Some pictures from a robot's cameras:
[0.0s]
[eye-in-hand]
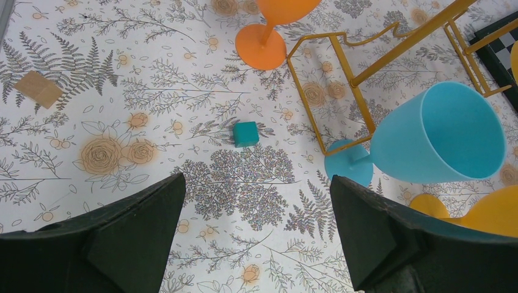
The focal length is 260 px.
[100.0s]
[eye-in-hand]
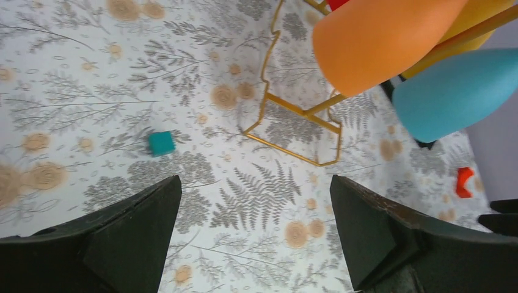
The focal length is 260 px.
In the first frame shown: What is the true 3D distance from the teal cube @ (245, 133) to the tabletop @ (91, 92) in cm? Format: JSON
{"answer_cm": 18.7}

